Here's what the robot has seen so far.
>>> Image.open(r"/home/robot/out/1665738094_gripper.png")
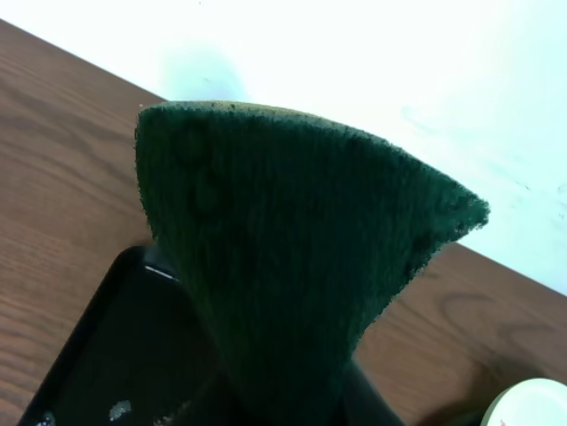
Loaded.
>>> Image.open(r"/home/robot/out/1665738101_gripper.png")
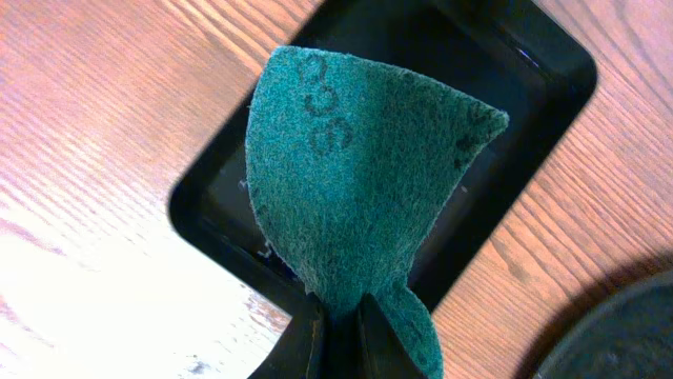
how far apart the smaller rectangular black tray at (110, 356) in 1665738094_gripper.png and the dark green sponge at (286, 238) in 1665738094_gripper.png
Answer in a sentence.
The direct distance between the smaller rectangular black tray at (110, 356) in 1665738094_gripper.png and the dark green sponge at (286, 238) in 1665738094_gripper.png works out to 0.326 m.
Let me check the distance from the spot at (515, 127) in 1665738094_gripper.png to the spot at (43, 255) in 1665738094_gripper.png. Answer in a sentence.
Taking depth into account, the spot at (515, 127) in 1665738094_gripper.png and the spot at (43, 255) in 1665738094_gripper.png are 0.458 m apart.
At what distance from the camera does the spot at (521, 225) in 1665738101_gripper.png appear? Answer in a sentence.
The spot at (521, 225) in 1665738101_gripper.png has a depth from the camera of 0.280 m.
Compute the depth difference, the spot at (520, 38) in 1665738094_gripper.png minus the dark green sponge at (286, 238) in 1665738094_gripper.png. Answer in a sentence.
From the viewpoint, the spot at (520, 38) in 1665738094_gripper.png is farther than the dark green sponge at (286, 238) in 1665738094_gripper.png by approximately 0.240 m.
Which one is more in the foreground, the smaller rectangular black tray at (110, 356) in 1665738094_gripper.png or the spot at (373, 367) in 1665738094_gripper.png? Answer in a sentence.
Weighing the smaller rectangular black tray at (110, 356) in 1665738094_gripper.png against the spot at (373, 367) in 1665738094_gripper.png for camera distance, the nearer is the smaller rectangular black tray at (110, 356) in 1665738094_gripper.png.
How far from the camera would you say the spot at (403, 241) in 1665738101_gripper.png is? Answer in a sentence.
The estimated depth of the spot at (403, 241) in 1665738101_gripper.png from the camera is 0.088 m.
